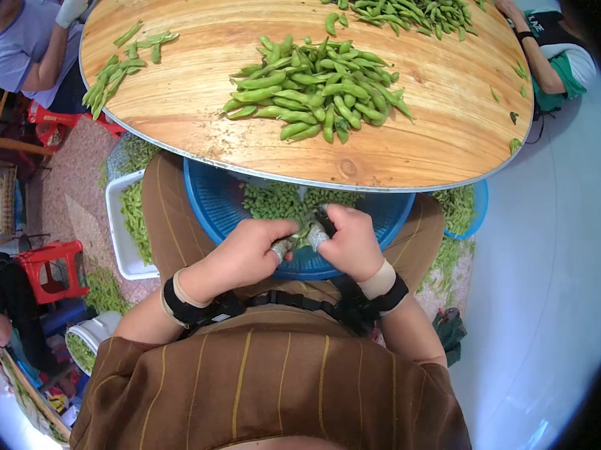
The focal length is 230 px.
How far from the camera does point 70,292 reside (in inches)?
32.45

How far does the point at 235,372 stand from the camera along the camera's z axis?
15.5 cm

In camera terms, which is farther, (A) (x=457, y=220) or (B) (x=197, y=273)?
(A) (x=457, y=220)

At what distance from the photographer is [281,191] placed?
0.493m

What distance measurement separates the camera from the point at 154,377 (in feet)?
0.432

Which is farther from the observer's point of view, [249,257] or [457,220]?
[457,220]

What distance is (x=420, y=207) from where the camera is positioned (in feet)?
1.312

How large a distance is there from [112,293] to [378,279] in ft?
4.470

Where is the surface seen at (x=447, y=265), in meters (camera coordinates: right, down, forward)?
(0.800, 0.220, 1.060)

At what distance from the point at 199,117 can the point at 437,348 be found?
45.6 cm

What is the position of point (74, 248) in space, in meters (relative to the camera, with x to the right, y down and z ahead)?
(-1.273, 0.151, 0.838)

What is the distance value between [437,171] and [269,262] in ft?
0.765

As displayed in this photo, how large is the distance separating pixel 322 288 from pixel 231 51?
14.78 inches

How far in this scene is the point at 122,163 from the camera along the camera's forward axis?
90.6 centimetres

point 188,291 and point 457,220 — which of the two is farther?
point 457,220

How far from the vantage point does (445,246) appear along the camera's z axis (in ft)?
3.432

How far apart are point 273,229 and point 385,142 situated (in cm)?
16.5

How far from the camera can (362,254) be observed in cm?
27.3

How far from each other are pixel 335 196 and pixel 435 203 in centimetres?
21.4

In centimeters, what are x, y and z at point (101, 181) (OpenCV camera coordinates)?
(-108.2, -23.6, 90.0)

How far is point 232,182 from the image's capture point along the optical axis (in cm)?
48.9
